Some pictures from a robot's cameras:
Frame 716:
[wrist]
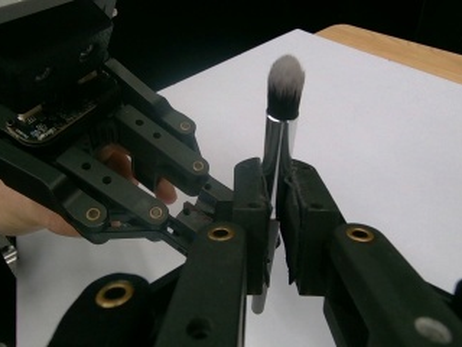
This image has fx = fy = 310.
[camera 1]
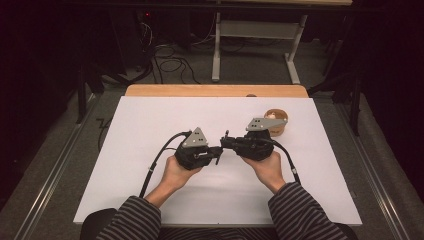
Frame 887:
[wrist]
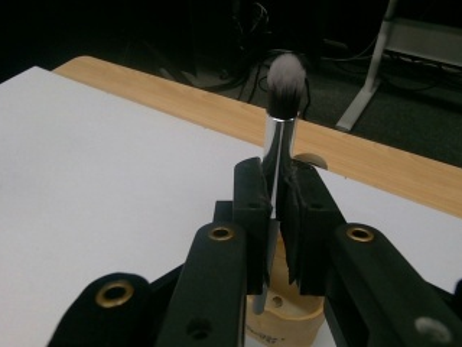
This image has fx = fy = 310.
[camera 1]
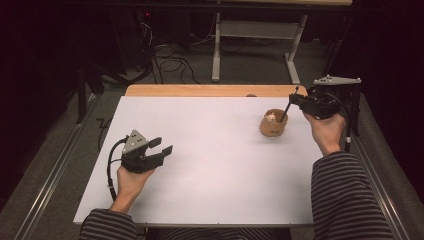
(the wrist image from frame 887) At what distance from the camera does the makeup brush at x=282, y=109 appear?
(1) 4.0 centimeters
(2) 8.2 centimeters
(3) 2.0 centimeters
(2) 8.2 centimeters
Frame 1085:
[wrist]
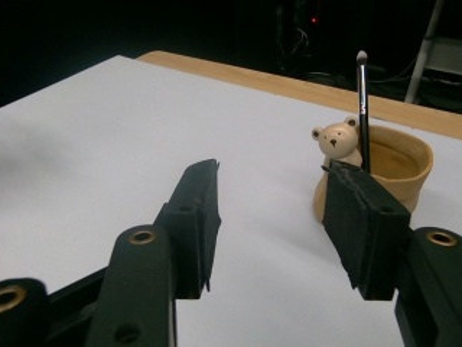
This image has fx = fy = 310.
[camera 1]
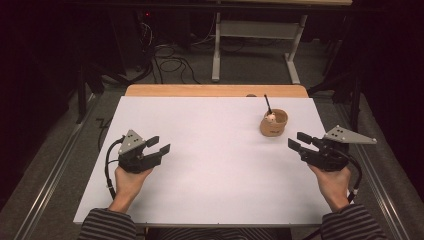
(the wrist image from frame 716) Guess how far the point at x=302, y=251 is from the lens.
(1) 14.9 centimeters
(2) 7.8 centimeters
(2) 7.8 centimeters
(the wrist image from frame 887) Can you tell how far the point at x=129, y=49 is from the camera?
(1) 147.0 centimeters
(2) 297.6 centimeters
(1) 147.0 centimeters
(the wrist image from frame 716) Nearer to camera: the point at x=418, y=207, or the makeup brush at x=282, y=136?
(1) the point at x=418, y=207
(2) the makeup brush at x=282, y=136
(2) the makeup brush at x=282, y=136
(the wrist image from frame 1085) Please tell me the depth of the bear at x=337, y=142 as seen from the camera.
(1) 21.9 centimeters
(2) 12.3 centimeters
(1) 21.9 centimeters
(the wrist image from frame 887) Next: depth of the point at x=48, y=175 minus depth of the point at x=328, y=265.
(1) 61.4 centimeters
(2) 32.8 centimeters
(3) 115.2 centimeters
(2) 32.8 centimeters
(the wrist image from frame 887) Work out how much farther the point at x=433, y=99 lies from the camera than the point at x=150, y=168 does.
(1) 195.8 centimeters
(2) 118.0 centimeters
(2) 118.0 centimeters
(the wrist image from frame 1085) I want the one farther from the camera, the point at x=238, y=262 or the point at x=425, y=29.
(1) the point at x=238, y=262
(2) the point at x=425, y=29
(2) the point at x=425, y=29
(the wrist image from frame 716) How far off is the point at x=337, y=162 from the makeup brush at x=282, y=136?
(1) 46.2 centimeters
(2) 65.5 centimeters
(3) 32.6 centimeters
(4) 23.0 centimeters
(4) 23.0 centimeters
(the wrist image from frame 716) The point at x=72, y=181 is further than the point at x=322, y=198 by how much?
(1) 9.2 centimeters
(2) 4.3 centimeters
(2) 4.3 centimeters
